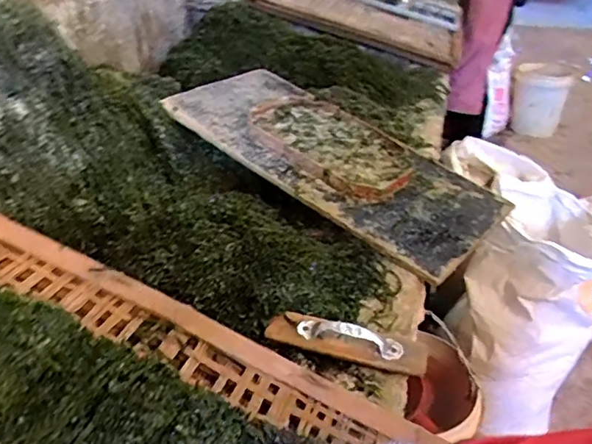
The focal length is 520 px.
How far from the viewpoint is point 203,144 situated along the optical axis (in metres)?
1.208

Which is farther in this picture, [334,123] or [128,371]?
[334,123]

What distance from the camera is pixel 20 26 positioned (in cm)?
86.2

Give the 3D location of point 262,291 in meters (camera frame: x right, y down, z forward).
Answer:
(-0.049, 0.101, 0.751)

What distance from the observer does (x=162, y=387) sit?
505 mm

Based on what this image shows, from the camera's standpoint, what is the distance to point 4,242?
615 mm

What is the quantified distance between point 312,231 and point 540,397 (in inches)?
30.64

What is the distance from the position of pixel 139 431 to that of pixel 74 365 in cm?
9.3

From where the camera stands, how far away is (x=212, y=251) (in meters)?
0.757

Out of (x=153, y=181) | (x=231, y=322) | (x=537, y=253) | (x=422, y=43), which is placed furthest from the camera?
(x=422, y=43)

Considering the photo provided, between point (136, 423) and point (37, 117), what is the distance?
61.1 centimetres

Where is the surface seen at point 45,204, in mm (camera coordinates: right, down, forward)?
(-397, -27, 817)

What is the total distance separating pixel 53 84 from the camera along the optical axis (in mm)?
911

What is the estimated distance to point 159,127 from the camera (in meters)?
1.133

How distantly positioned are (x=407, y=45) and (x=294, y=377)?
1.775 meters

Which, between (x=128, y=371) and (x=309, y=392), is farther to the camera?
(x=309, y=392)

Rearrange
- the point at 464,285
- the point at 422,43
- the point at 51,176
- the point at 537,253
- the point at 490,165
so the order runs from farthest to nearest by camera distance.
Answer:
the point at 422,43 > the point at 490,165 > the point at 464,285 > the point at 537,253 > the point at 51,176

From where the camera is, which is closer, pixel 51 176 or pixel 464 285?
pixel 51 176

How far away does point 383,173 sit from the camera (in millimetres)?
1110

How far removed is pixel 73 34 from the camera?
1382 millimetres

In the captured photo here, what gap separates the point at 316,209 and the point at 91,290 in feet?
1.575

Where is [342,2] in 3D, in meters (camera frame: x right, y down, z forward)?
(0.186, -0.882, 2.081)

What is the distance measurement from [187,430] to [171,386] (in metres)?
0.045
